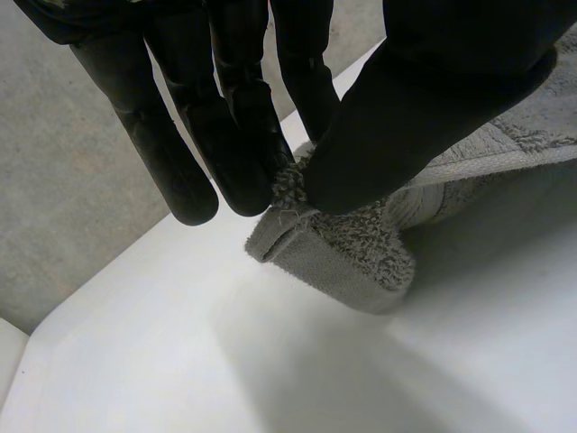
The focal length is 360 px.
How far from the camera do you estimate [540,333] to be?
0.496 ft

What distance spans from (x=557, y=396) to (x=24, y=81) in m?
0.674

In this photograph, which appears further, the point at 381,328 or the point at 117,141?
the point at 117,141

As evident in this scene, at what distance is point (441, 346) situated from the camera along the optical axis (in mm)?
171

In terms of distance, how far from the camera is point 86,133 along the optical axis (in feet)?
1.842

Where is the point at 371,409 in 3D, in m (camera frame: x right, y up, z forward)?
(0.040, -0.091, 0.169)

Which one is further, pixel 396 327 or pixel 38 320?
pixel 38 320

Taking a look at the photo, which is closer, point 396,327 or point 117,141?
point 396,327

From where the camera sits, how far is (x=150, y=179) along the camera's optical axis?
620mm

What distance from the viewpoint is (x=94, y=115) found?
22.08 inches

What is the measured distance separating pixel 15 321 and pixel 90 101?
377mm

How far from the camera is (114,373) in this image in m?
0.329

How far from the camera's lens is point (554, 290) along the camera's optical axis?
160 mm

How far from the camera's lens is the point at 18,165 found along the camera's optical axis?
0.531 m

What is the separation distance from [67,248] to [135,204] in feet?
0.427

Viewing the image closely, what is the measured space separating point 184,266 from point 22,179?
32.4cm

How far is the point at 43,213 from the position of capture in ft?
1.835

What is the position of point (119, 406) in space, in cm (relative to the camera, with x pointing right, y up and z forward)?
(-13.9, -15.3, 28.7)

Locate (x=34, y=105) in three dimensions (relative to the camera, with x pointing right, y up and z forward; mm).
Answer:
(-380, 170, 524)

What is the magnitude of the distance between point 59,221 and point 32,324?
17.9 cm

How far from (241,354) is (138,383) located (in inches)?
4.37
